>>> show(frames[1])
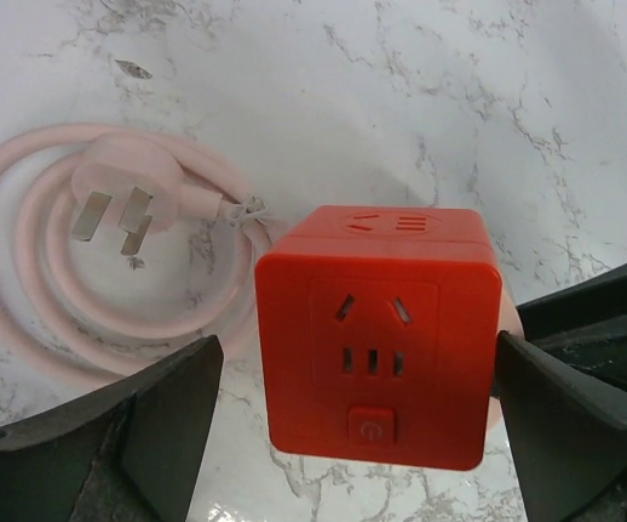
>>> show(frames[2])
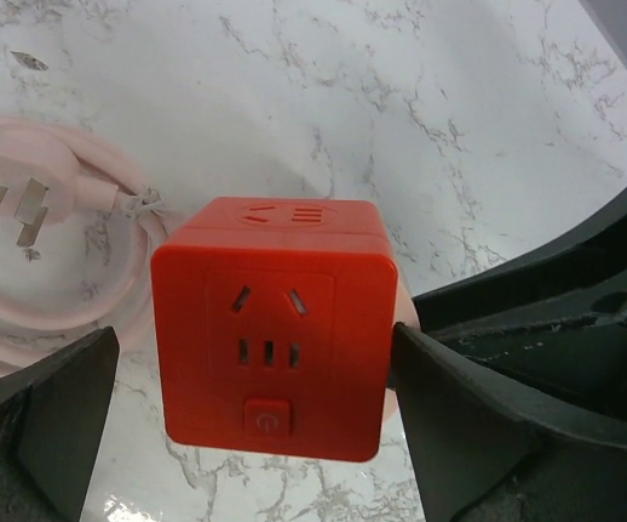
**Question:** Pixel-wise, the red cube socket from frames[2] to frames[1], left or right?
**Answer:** Right.

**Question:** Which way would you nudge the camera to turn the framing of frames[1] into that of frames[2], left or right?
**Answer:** Right.

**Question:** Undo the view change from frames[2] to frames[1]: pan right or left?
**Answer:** Right.

